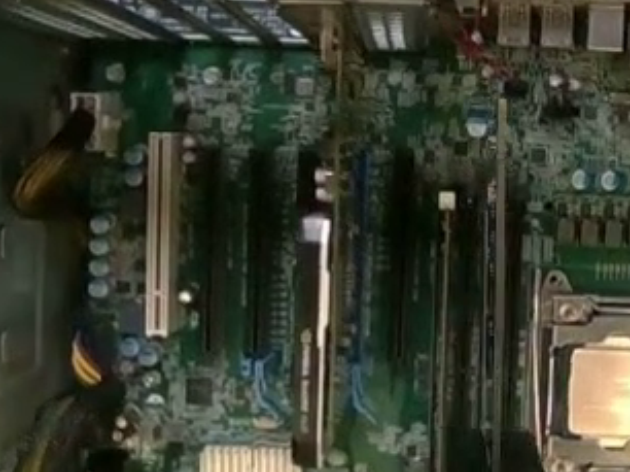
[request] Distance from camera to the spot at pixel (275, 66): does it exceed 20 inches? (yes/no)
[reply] no
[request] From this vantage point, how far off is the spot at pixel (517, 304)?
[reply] 13.6 inches
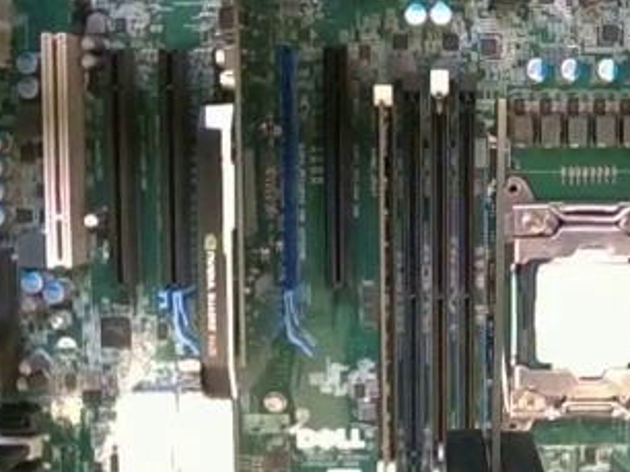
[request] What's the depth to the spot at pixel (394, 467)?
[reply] 12.4 inches
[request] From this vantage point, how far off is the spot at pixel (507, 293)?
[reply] 11.9 inches
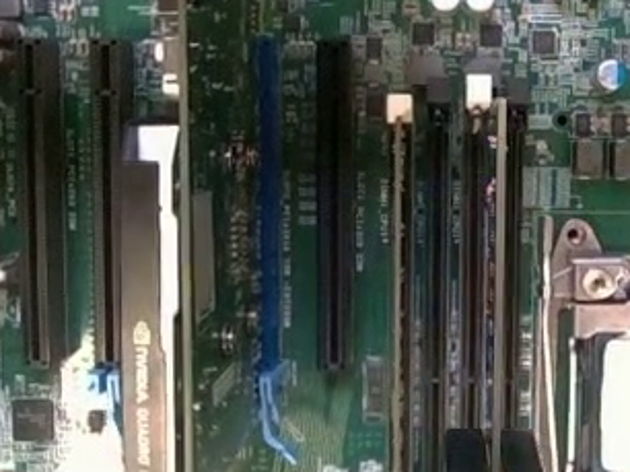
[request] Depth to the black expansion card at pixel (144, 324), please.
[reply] 6.6 inches
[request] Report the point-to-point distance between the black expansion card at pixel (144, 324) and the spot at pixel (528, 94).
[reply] 4.3 inches
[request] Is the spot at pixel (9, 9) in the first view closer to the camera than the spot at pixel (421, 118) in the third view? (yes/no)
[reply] no
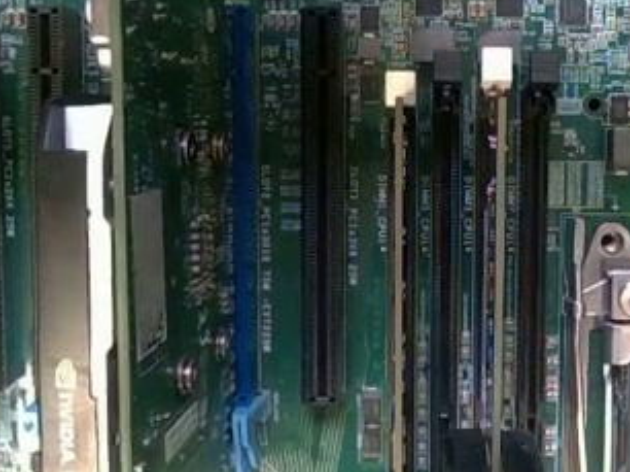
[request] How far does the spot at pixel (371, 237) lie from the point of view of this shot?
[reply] 7.5 inches
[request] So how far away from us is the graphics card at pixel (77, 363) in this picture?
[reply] 5.1 inches
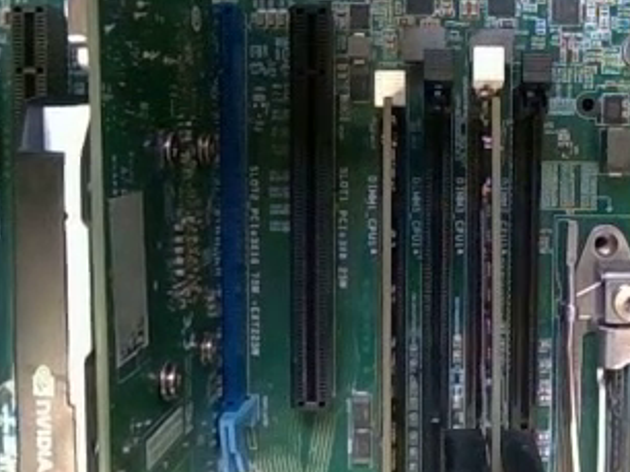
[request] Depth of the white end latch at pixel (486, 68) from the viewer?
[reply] 6.4 inches
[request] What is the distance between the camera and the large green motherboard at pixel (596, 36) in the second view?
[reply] 11.6 inches
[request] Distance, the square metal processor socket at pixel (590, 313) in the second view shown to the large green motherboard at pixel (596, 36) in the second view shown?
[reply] 4.2 inches
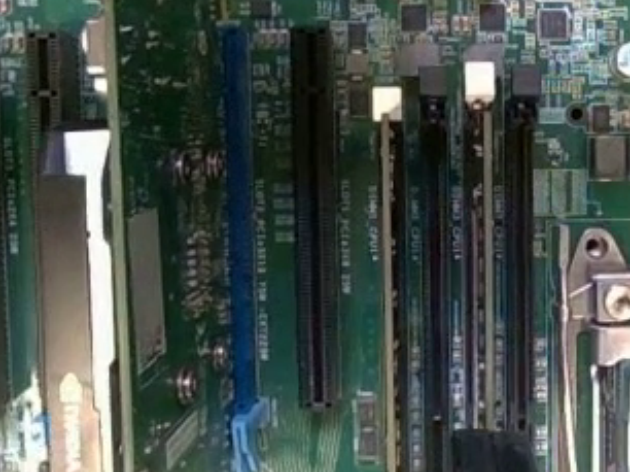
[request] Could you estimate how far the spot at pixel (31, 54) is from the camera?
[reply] 7.8 inches
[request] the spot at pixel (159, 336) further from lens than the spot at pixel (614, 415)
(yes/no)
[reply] no
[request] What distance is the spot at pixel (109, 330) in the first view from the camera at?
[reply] 14.5 inches
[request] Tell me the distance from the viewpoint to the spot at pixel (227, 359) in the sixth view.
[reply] 7.5 inches
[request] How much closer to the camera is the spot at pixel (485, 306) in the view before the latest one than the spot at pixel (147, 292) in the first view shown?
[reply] 6.6 inches
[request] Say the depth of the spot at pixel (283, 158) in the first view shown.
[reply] 14.0 inches
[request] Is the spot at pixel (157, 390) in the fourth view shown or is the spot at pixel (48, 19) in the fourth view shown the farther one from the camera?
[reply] the spot at pixel (48, 19) in the fourth view shown
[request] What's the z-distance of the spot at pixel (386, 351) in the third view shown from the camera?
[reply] 9.1 inches
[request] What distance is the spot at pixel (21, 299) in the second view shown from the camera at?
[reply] 12.6 inches
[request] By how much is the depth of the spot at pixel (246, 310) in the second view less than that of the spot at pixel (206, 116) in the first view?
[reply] 4.3 inches
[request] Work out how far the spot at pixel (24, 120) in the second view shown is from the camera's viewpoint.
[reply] 12.6 inches
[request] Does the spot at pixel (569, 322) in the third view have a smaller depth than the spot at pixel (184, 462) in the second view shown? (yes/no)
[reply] yes
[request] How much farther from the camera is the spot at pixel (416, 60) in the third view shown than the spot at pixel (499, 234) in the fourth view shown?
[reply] 1.8 inches
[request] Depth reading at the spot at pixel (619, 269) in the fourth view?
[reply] 7.2 inches
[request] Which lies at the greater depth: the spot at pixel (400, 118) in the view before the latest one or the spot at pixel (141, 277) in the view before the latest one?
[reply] the spot at pixel (400, 118) in the view before the latest one
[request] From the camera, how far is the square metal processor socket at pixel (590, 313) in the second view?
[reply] 11.7 inches
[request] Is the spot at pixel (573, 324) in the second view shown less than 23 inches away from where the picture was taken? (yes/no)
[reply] yes
